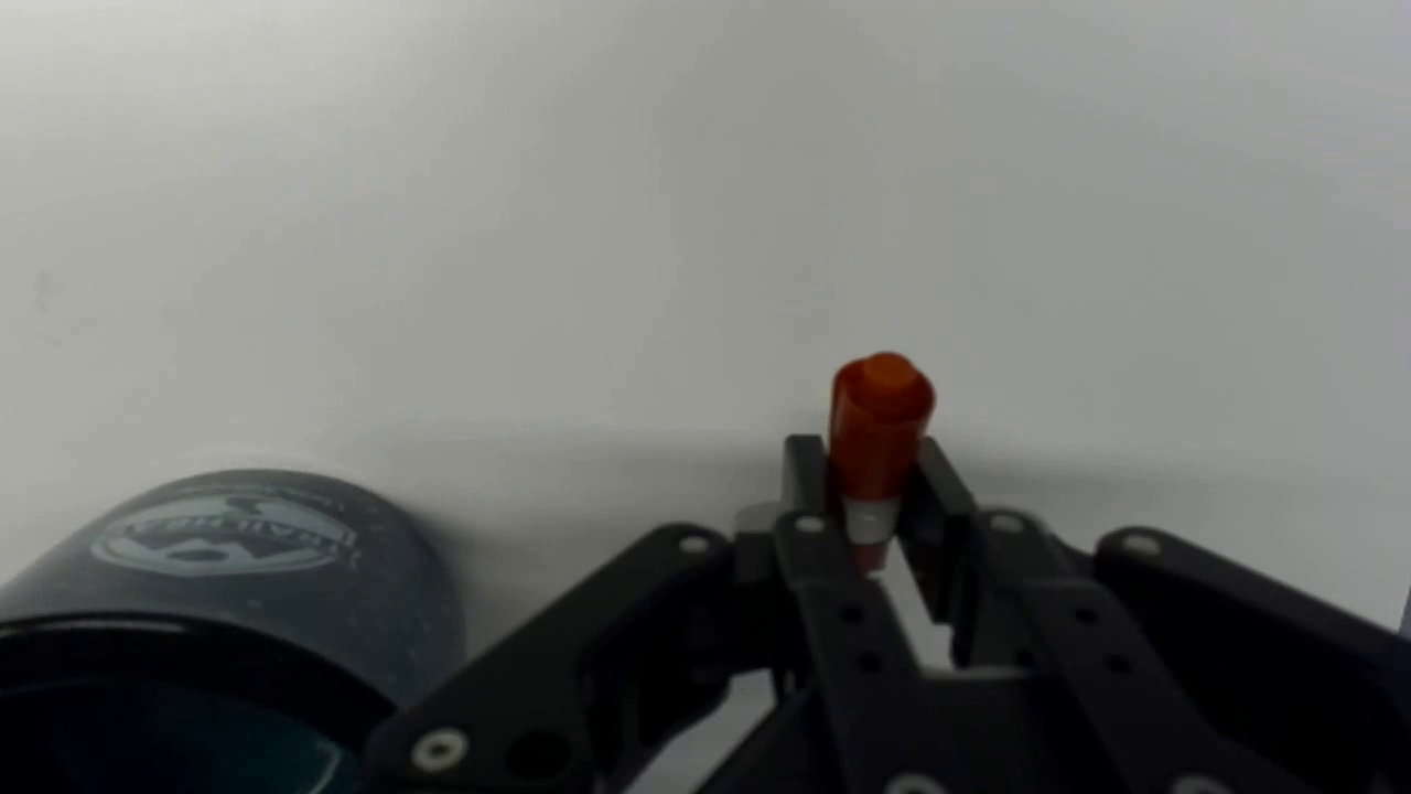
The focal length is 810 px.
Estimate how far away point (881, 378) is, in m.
0.144
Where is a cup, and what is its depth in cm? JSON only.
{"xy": [237, 546], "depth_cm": 14.1}
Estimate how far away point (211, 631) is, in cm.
11.1
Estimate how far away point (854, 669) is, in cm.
8.8
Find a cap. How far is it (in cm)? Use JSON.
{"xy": [880, 437], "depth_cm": 14.4}
